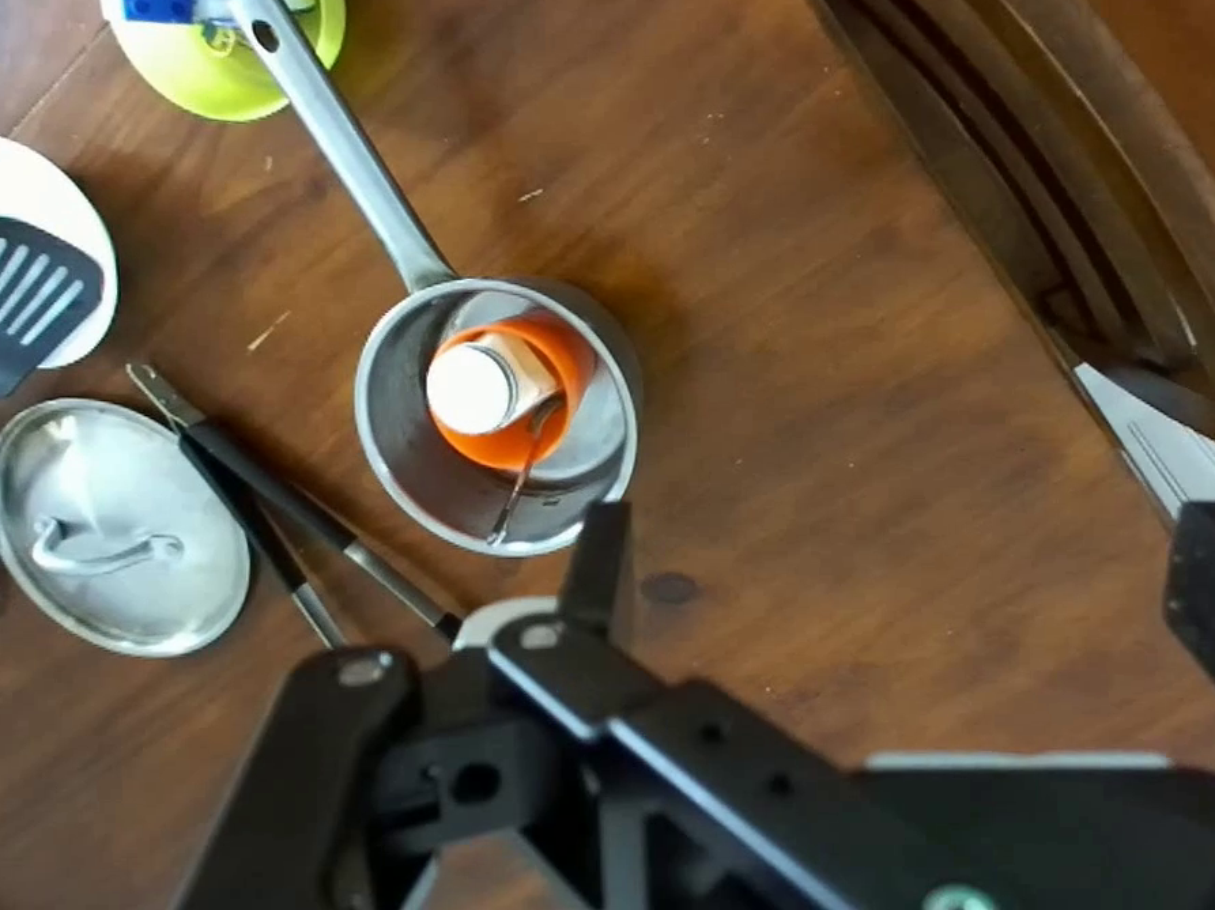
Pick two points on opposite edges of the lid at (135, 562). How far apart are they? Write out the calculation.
Physical size ≈ 19.4 cm
Edges: (25, 414), (199, 649)
Size in the image = sqrt((199 - 25)^2 + (649 - 414)^2) = 292 px
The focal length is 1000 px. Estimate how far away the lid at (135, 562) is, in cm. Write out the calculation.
Distance from the camera = focal length * physical size / size in the image = 1000 * 19.4 / 292 = 66.4 cm
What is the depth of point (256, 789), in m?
0.091
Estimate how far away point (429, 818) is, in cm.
11.3
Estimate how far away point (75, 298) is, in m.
0.603
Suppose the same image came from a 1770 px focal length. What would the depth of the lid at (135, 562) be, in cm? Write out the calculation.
Distance from the camera = focal length * physical size / size in the image = 1770 * 19.4 / 292 = 117.6 cm
